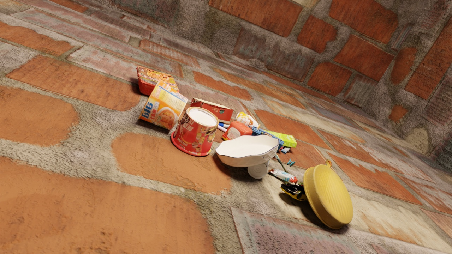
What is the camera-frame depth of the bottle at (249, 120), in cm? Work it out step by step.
Opposite edges: (236, 114), (259, 126)
True size across the line of sight ~ 11.1 cm
Size in pixels = sqrt((259 - 236)**2 + (126 - 114)**2) = 26 px
Focal length ~ 320 px
Depth = focal length * true size / size in pixels = 320 * 11.1 / 26 = 136.6 cm
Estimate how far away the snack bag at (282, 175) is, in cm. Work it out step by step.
Opposite edges: (268, 170), (297, 182)
True size across the line of sight ~ 10.5 cm
Size in pixels = sqrt((297 - 268)**2 + (182 - 170)**2) = 31 px
Depth = focal length * true size / size in pixels = 320 * 10.5 / 31 = 108.4 cm
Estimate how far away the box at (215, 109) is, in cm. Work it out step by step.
Opposite edges: (190, 103), (231, 116)
True size across the line of sight ~ 17.3 cm
Size in pixels = sqrt((231 - 190)**2 + (116 - 103)**2) = 43 px
Depth = focal length * true size / size in pixels = 320 * 17.3 / 43 = 128.7 cm
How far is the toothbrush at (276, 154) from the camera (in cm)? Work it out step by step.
Opposite edges: (267, 132), (286, 172)
True size across the line of sight ~ 15.6 cm
Size in pixels = sqrt((286 - 267)**2 + (172 - 132)**2) = 44 px
Depth = focal length * true size / size in pixels = 320 * 15.6 / 44 = 113.5 cm
